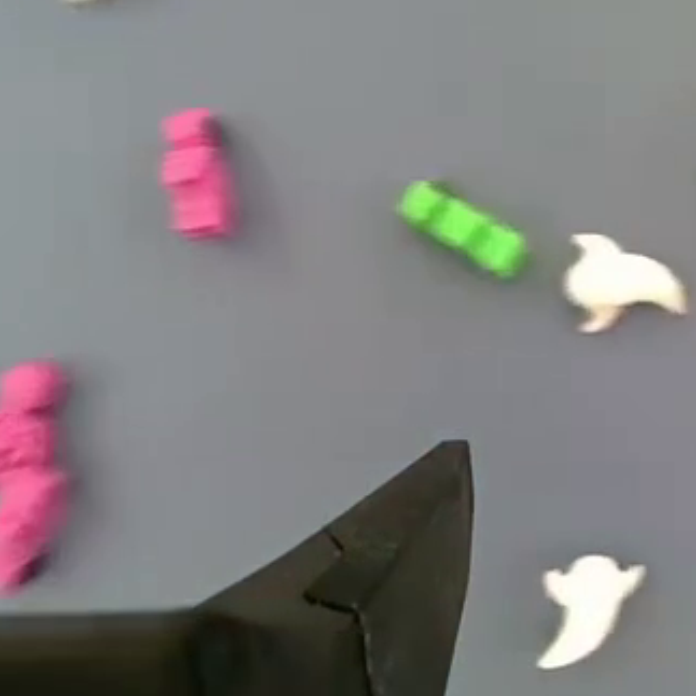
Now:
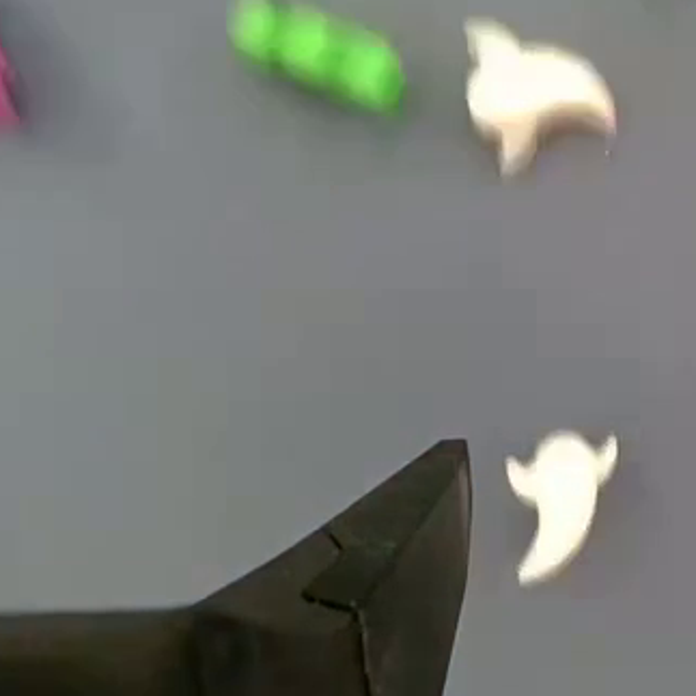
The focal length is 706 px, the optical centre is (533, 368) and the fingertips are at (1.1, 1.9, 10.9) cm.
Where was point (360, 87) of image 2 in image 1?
[489, 265]
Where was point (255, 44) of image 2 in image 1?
[416, 220]
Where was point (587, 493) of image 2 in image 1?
[613, 602]
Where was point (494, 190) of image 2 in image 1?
[574, 346]
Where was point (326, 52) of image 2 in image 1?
[468, 236]
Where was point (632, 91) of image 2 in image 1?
out of view
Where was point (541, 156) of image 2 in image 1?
[620, 326]
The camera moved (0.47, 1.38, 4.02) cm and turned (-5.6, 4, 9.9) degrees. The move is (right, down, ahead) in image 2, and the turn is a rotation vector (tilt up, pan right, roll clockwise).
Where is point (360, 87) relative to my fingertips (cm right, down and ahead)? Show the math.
Match in image 1: (489, 265)
Lens distortion: small
Without the rotation = (489, 265) rotated by (5.6, -4, -9.9) degrees = (414, 206)
Shift in y = 206 - 87 = 119 px
Pixels from centre = 206 - 368 = -162 px
Depth = (focal length * move down - pixels from centre * move ahead) / shift = (706 * 1.38 - (-162) * 4.02) / 119 = (974.28 - (-651.24)) / 119 = 1625.52 / 119 = 13.7 cm
Right of the camera = (x - centre x) * depth / focal length = (360 - 533) * 13.7 / 706 = -3.4 cm
Down from the camera = (y - centre y) * depth / focal length = (87 - 368) * 13.7 / 706 = -5.5 cm
From the fingertips = (right, down, depth) - fingertips = (-3.4, -5.5, 13.7) - (1.1, 1.9, 10.9) = (-4.5, -7.4, 2.8) cm
Between the fingers? no
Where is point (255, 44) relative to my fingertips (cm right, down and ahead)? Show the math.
Match in image 1: (416, 220)
Lens distortion: small
Without the rotation = (416, 220) rotated by (5.6, -4, -9.9) degrees = (330, 171)
Shift in y = 171 - 44 = 127 px
Pixels from centre = 171 - 368 = -197 px
Depth = (focal length * move down - pixels from centre * move ahead) / shift = (706 * 1.38 - (-197) * 4.02) / 127 = (974.28 - (-791.94)) / 127 = 1766.22 / 127 = 13.9 cm
Right of the camera = (x - centre x) * depth / focal length = (255 - 533) * 13.9 / 706 = -5.5 cm
Down from the camera = (y - centre y) * depth / focal length = (44 - 368) * 13.9 / 706 = -6.4 cm
From the fingertips = (right, down, depth) - fingertips = (-5.5, -6.4, 13.9) - (1.1, 1.9, 10.9) = (-6.6, -8.3, 3.0) cm
Between the fingers? no
